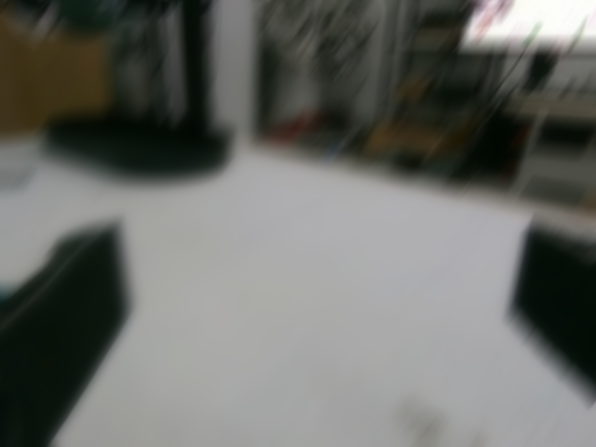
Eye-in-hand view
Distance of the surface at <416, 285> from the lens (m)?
Around 0.255 meters
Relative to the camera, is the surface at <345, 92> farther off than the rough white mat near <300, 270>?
Yes
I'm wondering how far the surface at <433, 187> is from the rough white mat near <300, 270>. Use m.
Around 0.237 meters
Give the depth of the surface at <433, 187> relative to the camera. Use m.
Around 0.442 meters
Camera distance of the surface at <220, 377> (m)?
Around 0.176 meters
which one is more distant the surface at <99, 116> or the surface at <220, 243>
The surface at <99, 116>
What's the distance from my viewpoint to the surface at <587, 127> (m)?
Around 2.205 meters
